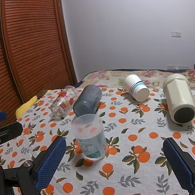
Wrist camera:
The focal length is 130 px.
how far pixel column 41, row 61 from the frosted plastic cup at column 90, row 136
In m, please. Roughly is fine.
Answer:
About 1.0 metres
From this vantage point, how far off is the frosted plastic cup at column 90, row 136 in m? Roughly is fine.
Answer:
About 0.2 metres
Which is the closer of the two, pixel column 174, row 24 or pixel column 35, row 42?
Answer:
Pixel column 35, row 42
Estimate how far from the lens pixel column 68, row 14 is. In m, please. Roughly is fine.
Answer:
About 2.0 metres
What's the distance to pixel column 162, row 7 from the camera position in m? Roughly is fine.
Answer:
About 1.5 metres
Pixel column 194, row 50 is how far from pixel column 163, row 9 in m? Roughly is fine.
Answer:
About 0.9 metres
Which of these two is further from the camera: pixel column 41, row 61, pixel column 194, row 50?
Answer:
Pixel column 194, row 50
